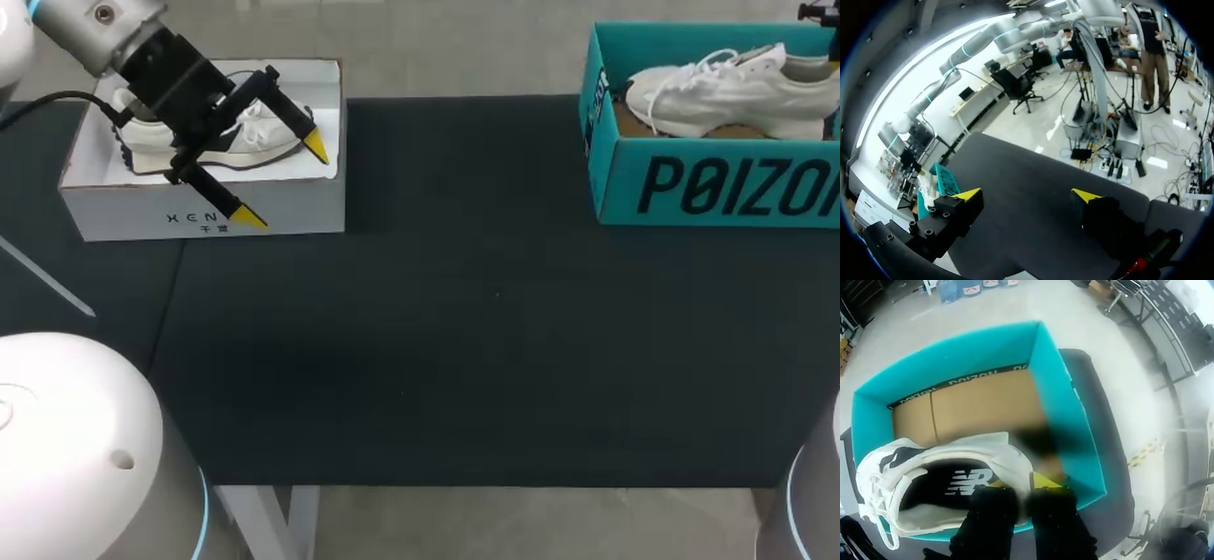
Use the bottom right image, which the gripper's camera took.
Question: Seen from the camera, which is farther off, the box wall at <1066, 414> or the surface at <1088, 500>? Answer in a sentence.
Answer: As for the box wall at <1066, 414> and the surface at <1088, 500>, the farther away is the box wall at <1066, 414>.

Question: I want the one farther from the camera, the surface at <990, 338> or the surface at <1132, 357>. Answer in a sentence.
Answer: Between the surface at <990, 338> and the surface at <1132, 357>, the more distant from the lens is the surface at <1132, 357>.

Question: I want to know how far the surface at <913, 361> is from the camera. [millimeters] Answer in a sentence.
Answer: Measured from the camera, the surface at <913, 361> is 175 millimeters away.

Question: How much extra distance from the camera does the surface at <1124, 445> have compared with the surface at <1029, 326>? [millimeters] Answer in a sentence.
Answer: The surface at <1124, 445> is more remote from the camera than the surface at <1029, 326> by 1002 millimeters.

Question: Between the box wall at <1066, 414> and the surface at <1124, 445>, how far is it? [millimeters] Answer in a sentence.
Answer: The distance separating the surface at <1124, 445> and the box wall at <1066, 414> is roughly 1362 millimeters.

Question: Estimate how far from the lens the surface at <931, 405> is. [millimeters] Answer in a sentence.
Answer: The surface at <931, 405> lies at roughly 294 millimeters from the camera.

